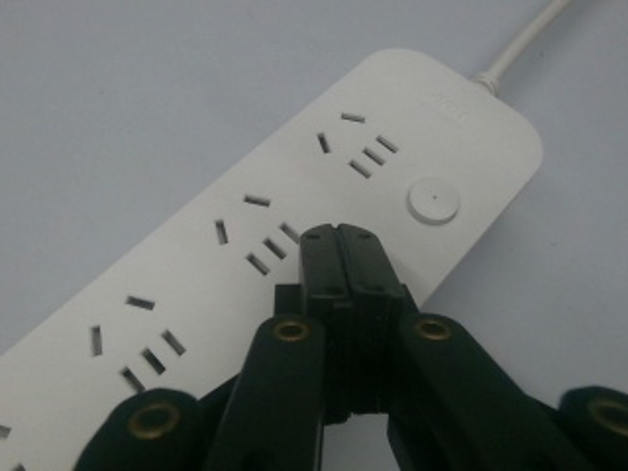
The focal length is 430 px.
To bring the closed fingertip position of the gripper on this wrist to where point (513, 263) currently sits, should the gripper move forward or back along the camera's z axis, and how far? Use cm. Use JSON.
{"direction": "forward", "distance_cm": 4.0}

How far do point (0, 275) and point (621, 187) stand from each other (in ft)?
0.750

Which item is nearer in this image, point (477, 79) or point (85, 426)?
point (85, 426)

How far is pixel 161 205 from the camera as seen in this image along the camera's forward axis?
155 mm

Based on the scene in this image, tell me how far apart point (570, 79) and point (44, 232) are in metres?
0.223

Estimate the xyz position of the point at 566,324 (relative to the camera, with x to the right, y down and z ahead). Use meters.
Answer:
(0.082, 0.029, 0.144)

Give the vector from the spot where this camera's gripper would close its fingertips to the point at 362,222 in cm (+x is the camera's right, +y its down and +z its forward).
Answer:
(1.1, -1.0, 0.8)

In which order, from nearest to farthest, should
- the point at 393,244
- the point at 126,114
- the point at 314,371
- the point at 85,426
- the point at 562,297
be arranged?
1. the point at 314,371
2. the point at 85,426
3. the point at 393,244
4. the point at 562,297
5. the point at 126,114

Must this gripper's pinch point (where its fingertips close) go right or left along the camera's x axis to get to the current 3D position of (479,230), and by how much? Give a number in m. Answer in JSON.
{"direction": "right", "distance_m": 0.044}

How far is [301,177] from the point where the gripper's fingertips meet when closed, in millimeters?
28

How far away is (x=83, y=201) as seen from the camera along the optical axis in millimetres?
154

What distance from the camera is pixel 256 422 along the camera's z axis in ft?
0.168

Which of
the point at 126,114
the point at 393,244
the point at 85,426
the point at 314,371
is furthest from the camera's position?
the point at 126,114

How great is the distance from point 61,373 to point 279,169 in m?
0.078

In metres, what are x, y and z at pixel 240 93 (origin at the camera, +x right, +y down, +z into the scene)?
(-0.032, -0.061, 0.180)

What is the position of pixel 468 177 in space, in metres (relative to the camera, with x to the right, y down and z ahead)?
(0.045, -0.017, 0.129)

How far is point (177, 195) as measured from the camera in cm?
15.7

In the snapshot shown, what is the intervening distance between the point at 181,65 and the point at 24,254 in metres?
0.101

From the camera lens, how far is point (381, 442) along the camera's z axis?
123mm

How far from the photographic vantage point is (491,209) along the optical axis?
12.5 centimetres

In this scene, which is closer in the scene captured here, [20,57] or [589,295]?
[589,295]

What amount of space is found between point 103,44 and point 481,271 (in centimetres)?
18.8

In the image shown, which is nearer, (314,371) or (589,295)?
(314,371)

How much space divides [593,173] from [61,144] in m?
0.209

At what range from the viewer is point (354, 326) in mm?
74

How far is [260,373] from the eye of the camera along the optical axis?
60 mm

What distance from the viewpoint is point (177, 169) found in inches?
6.38
